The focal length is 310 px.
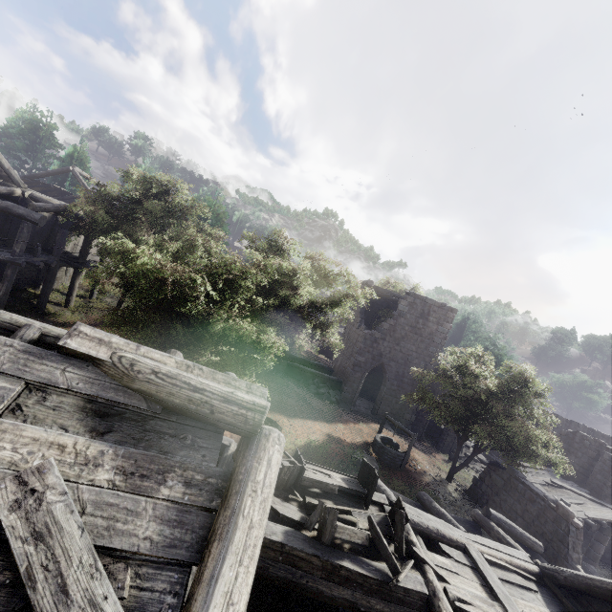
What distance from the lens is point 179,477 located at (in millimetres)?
2973

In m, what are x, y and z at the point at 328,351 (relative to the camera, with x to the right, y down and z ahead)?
(2.80, 5.66, 38.12)

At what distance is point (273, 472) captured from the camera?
3137 millimetres

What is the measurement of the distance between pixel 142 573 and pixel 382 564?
231 inches

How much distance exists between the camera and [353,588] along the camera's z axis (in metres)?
5.94

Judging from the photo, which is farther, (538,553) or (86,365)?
(538,553)

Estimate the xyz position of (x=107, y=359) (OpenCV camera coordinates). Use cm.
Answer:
(-222, 59, 342)

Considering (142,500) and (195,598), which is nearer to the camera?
(195,598)

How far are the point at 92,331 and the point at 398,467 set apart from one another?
16408 millimetres

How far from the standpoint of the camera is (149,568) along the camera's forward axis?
2428 mm

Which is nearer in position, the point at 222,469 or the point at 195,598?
the point at 195,598

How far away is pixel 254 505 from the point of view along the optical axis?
282cm

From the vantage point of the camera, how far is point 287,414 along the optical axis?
615 inches

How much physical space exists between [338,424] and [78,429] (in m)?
16.4

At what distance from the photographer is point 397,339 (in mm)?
22750

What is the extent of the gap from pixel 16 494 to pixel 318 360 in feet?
101

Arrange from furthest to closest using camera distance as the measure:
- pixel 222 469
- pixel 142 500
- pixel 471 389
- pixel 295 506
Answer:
pixel 471 389, pixel 295 506, pixel 222 469, pixel 142 500

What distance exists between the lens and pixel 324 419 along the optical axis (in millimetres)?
17469

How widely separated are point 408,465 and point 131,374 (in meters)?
17.3

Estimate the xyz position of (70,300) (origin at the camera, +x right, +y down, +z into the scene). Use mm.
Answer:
(-14756, -329, 19156)

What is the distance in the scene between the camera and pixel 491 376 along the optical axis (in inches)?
642

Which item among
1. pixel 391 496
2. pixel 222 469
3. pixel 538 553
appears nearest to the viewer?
pixel 222 469

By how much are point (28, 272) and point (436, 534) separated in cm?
2367
